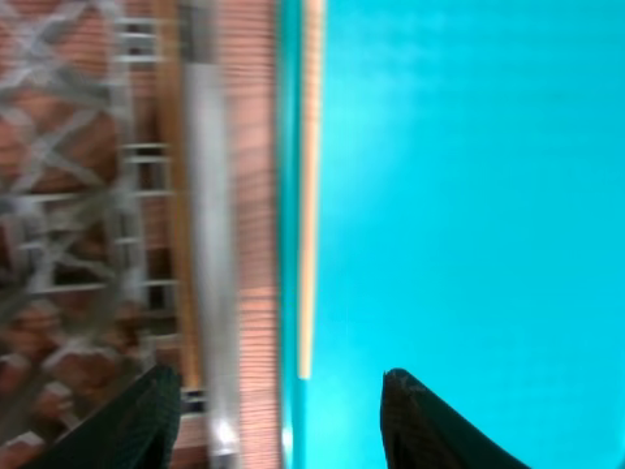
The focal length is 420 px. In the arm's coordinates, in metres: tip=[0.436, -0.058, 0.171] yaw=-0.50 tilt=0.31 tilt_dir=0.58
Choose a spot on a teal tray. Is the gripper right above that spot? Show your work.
Teal tray: at (508, 183)
Going straight down, the gripper lands at: (239, 237)
Gap right in the picture ≈ 0.179 m
Gap up in the picture ≈ 0.035 m
Picture right, in the arm's axes = (cos(yaw), sin(yaw)) = (cos(-0.50), sin(-0.50)) = (0.878, -0.479)
Picture up, in the arm's axes = (-sin(yaw), cos(yaw)) = (0.479, 0.878)
Move = gap right × picture right + gap up × picture up = 0.179 × (0.878, -0.479) + 0.035 × (0.479, 0.878) = (0.174, -0.055) m
New position = tip + move = (0.436, -0.058) + (0.174, -0.055) = (0.610, -0.113) m
Distance to move = √(0.174² + (-0.055)²) = 0.182 m
Lined up (within 0.02 m)? 0.182 ≥ 0.02, so no
